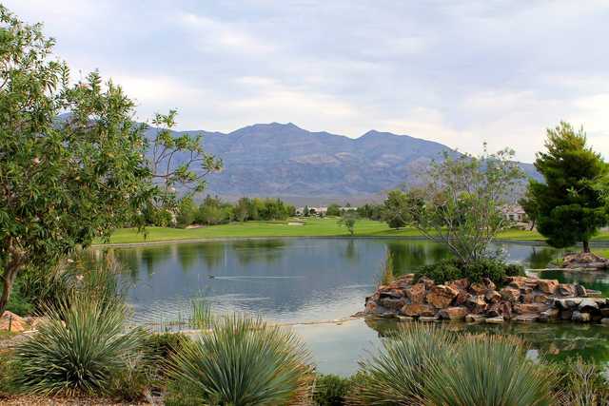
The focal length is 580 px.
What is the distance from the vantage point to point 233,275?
34.7m

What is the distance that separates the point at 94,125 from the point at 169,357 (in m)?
4.32

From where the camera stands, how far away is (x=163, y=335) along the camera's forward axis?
1120cm

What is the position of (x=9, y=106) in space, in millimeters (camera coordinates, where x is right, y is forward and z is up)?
(-3442, 6793, 1120)

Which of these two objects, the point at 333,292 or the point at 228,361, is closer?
the point at 228,361

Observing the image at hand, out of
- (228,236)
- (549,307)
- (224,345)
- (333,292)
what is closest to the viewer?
(224,345)

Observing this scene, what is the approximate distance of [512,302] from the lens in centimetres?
1902

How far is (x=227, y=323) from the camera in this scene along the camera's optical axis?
7.77 meters

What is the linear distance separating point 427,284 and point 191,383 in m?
13.8

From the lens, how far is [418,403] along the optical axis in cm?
694

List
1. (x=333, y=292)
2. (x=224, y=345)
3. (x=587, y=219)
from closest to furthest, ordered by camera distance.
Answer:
(x=224, y=345) → (x=333, y=292) → (x=587, y=219)

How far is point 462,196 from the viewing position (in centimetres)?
2275

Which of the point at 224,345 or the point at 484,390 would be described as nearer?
the point at 484,390

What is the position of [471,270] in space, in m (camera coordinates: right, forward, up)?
(5.75, 20.06, -2.32)

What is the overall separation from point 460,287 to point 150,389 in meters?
13.6

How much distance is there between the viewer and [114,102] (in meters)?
7.54

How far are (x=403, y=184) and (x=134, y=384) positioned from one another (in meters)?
18.2

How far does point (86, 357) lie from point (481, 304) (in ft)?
45.0

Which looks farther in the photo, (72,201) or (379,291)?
(379,291)

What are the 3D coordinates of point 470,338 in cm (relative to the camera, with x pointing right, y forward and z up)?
(206, 725, -168)

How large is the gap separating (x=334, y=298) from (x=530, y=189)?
54.8ft

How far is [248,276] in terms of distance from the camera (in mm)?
34250

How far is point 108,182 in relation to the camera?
716 cm
